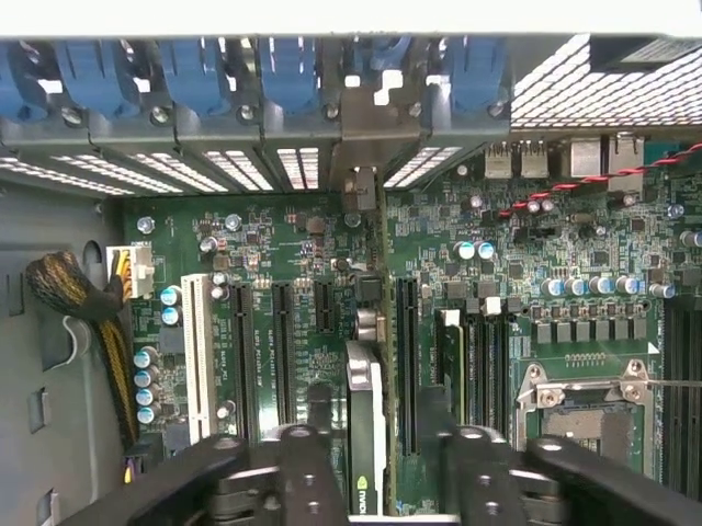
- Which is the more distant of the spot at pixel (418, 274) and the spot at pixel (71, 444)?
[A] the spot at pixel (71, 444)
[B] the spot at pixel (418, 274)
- [B] the spot at pixel (418, 274)
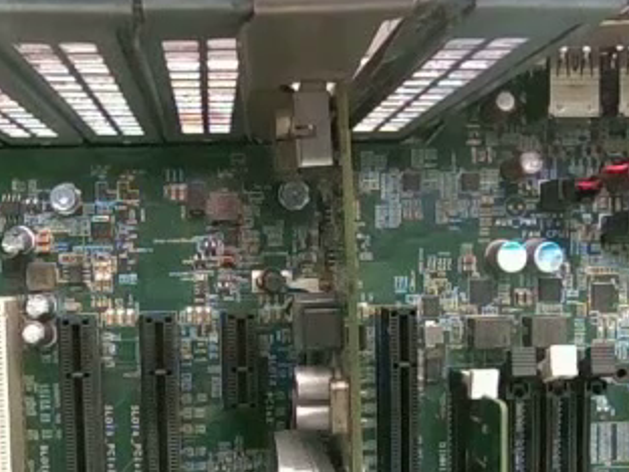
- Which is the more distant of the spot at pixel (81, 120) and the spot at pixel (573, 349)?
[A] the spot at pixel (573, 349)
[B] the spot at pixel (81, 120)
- [A] the spot at pixel (573, 349)
